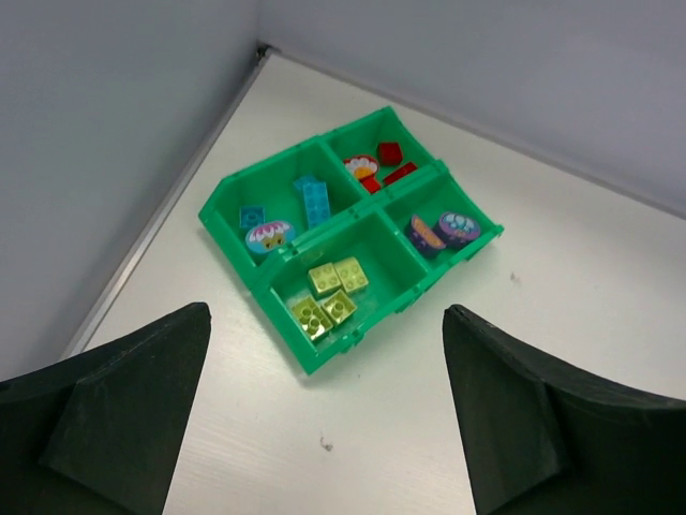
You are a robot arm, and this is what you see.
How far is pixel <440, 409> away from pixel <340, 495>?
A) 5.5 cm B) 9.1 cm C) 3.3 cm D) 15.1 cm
D
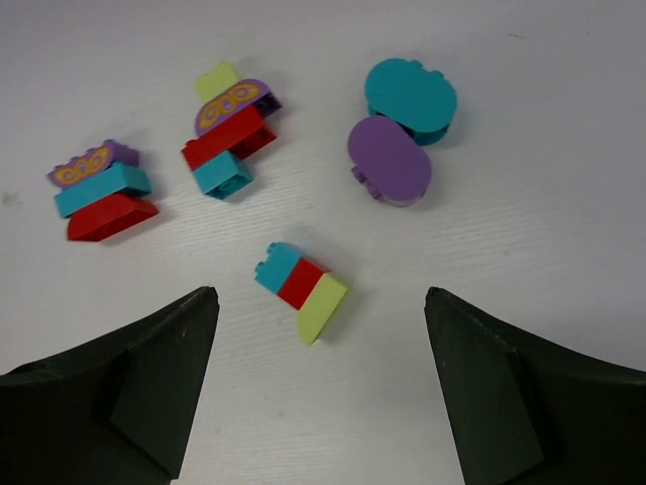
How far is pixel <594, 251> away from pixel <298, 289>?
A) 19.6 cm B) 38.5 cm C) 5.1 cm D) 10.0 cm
A
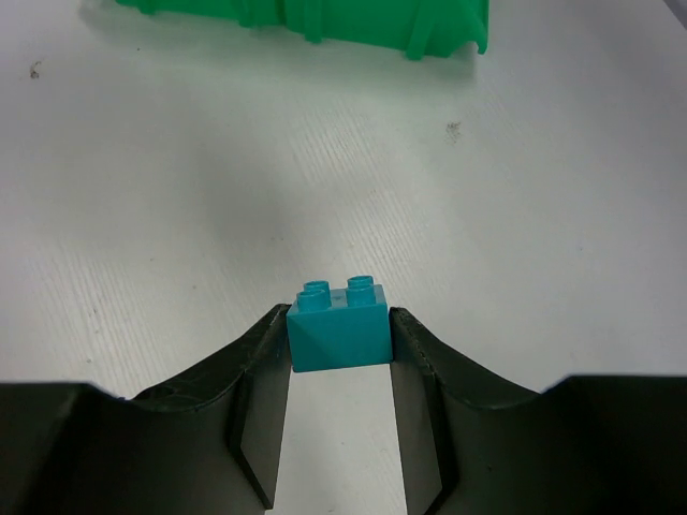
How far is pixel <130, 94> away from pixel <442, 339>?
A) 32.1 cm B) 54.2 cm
A
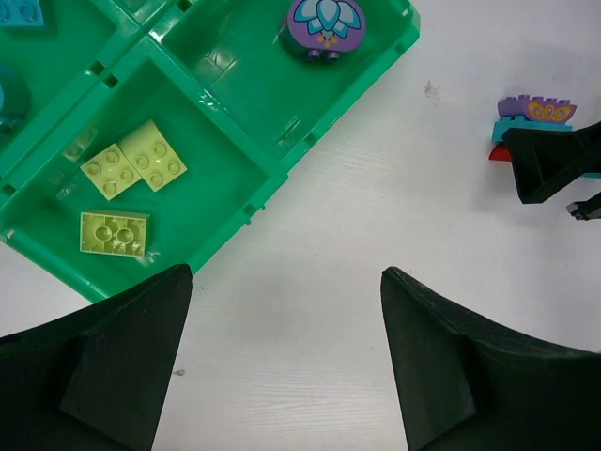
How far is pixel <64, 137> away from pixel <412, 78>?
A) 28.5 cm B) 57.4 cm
A
